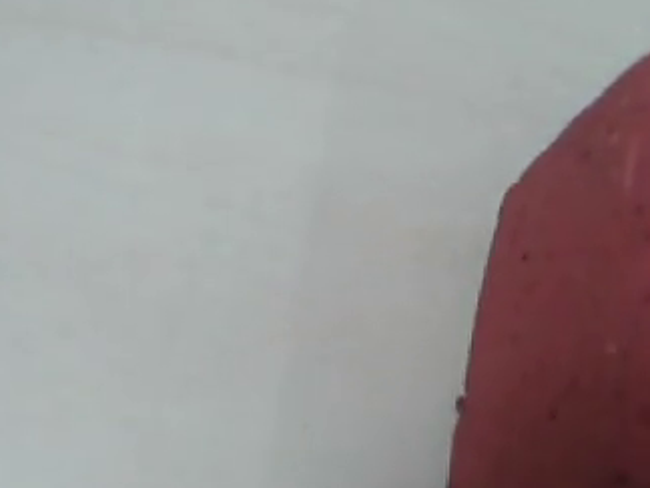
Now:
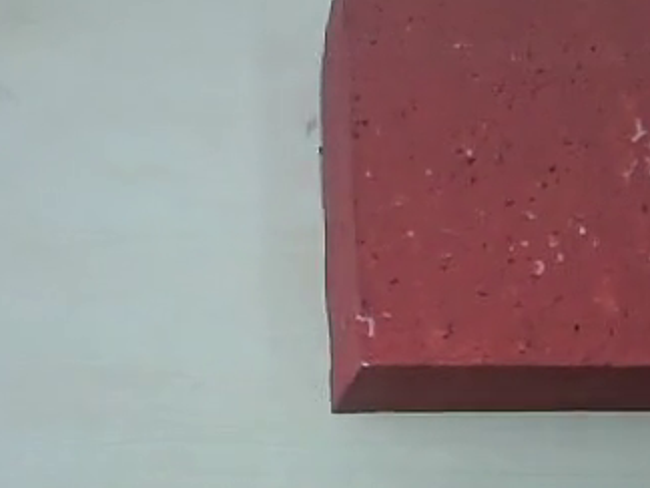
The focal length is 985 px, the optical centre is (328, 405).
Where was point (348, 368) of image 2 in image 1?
out of view
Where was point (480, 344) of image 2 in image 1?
out of view
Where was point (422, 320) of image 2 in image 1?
out of view
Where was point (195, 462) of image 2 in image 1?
out of view
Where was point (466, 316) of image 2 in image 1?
out of view
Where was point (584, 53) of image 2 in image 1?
out of view
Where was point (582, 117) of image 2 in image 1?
out of view
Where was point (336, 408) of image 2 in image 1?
out of view
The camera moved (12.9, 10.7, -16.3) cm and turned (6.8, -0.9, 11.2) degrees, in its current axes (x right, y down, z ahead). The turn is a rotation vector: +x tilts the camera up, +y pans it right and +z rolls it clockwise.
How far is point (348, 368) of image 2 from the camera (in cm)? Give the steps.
In image 1: out of view, so can't triangulate
Estimated depth: about 26.9 cm
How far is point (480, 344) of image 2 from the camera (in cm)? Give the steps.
In image 1: out of view, so can't triangulate
Estimated depth: about 25.6 cm
